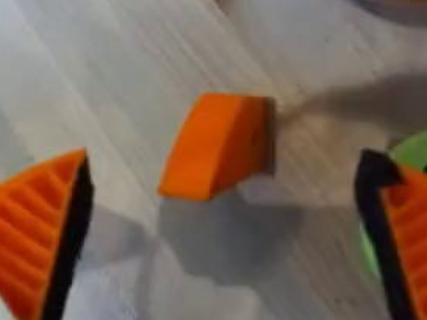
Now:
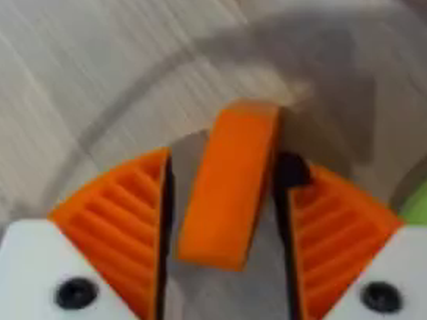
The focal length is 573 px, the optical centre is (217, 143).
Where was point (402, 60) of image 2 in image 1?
[362, 52]
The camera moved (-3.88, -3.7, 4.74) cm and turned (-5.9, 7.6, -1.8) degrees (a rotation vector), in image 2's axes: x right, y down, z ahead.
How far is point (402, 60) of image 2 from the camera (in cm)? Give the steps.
Match in image 1: (362, 52)
Lens distortion: small
With the camera's turn undone = (362, 52) rotated by (5.9, -7.6, 1.8) degrees = (289, -3)
Disparity in x = 289 − 402 = -113 px
Pixels from centre = 289 − 217 = 72 px
Depth = (focal length × move right − pixels from centre × move ahead) / disparity = (573 × (-3.88) − 72 × 4.74) / (-113) = (-2223.24 − 341.28) / (-113) = -2564.52 / (-113) = 22.7 cm
